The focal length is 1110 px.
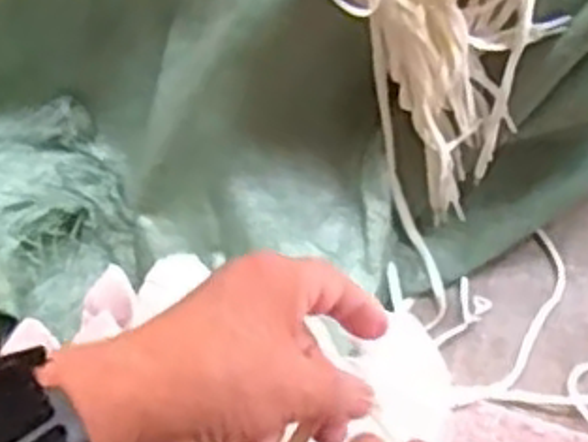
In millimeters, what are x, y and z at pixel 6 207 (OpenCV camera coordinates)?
(-248, -12, 965)

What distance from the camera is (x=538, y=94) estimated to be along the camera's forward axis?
0.900m

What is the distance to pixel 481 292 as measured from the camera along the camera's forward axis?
99.2cm

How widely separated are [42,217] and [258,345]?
62.5 centimetres

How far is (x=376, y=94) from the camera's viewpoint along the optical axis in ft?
2.956

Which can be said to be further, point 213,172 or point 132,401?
point 213,172

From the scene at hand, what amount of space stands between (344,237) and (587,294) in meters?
0.229

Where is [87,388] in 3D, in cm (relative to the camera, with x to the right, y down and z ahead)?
(-6.2, 5.0, 33.9)

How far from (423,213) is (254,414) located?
0.635 m

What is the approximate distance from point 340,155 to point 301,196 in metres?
0.049

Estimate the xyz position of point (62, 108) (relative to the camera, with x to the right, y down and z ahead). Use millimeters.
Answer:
(-213, -104, 1023)

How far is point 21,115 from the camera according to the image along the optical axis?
102.5 centimetres

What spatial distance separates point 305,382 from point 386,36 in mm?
487

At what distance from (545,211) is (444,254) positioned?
10.0 centimetres

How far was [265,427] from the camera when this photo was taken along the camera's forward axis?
0.379 m

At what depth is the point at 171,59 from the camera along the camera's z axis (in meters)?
0.943

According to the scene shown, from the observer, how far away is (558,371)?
0.950 metres

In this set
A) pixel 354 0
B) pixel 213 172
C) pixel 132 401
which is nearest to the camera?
pixel 132 401

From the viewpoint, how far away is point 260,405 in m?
0.373

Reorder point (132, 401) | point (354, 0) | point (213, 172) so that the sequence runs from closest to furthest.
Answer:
point (132, 401)
point (354, 0)
point (213, 172)

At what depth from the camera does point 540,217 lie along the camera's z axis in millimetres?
991

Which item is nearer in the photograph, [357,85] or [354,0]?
[354,0]
